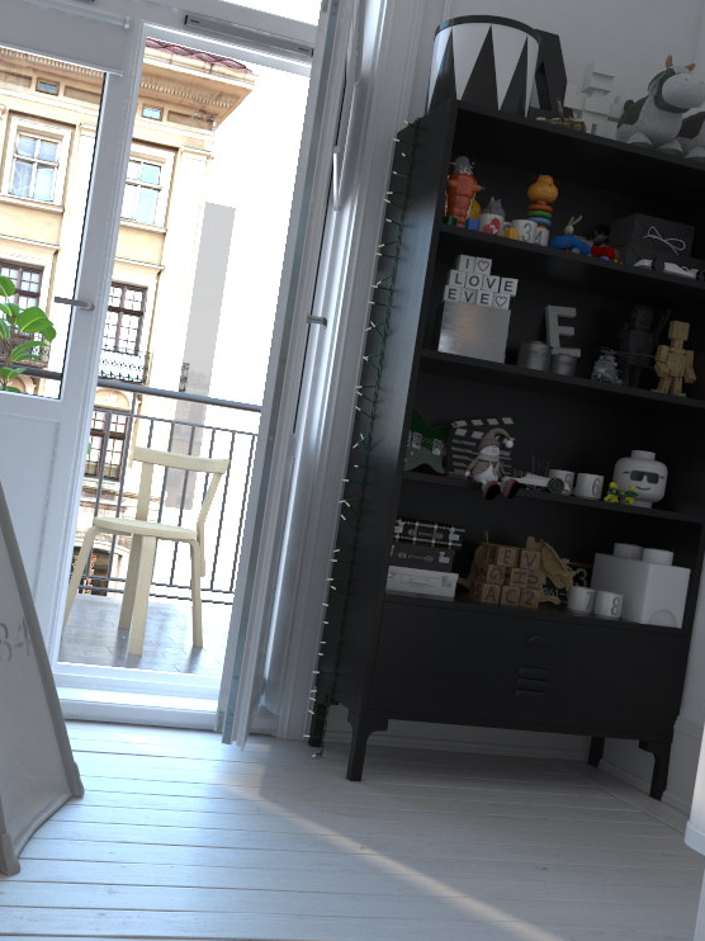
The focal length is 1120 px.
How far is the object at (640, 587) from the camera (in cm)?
310.7
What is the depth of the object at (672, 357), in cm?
308.9
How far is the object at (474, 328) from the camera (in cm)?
288.3
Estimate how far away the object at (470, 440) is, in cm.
308.3
